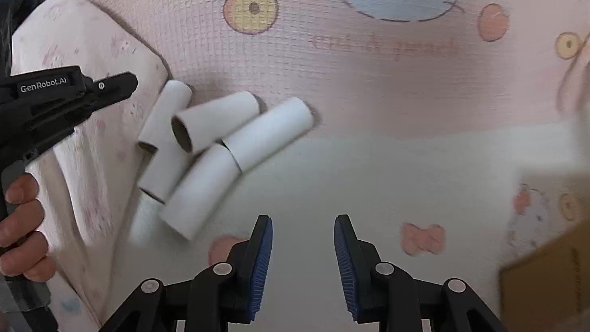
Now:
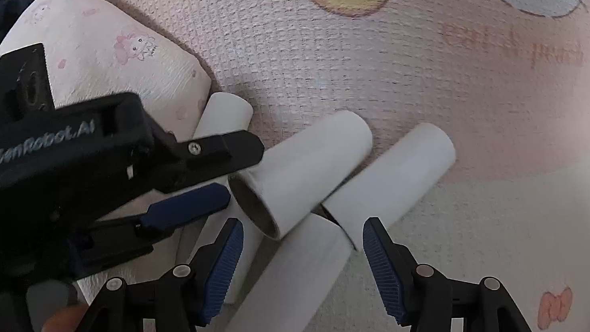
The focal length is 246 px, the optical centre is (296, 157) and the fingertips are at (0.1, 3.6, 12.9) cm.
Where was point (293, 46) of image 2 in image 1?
[217, 52]
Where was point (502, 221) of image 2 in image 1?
[356, 165]
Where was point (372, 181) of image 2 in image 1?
[252, 128]
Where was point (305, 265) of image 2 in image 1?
[208, 172]
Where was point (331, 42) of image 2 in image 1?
[238, 50]
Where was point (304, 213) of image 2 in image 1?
[210, 142]
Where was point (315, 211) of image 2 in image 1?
[217, 141]
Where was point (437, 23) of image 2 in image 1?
[308, 35]
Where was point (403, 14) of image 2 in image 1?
[283, 31]
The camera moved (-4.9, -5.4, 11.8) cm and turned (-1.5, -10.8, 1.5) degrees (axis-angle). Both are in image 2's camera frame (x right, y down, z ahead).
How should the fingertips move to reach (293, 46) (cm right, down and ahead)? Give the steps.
In image 1: (217, 52)
Lens distortion: too large to triangulate
Estimated depth ≈ 18.1 cm
Right of the camera ≈ -0.3 cm
Down from the camera ≈ -8.8 cm
Offset = (right, down, depth) - fingertips = (-0.3, -8.8, 18.1) - (0.1, 3.6, 12.9) = (-0.4, -12.4, 5.2) cm
Between the fingers? no
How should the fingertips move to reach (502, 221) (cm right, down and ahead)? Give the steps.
In image 1: (356, 165)
Lens distortion: too large to triangulate
Estimated depth ≈ 14.6 cm
Right of the camera ≈ 17.2 cm
Down from the camera ≈ 5.3 cm
Offset = (right, down, depth) - fingertips = (17.2, 5.3, 14.6) - (0.1, 3.6, 12.9) = (17.1, 1.7, 1.7) cm
Between the fingers? no
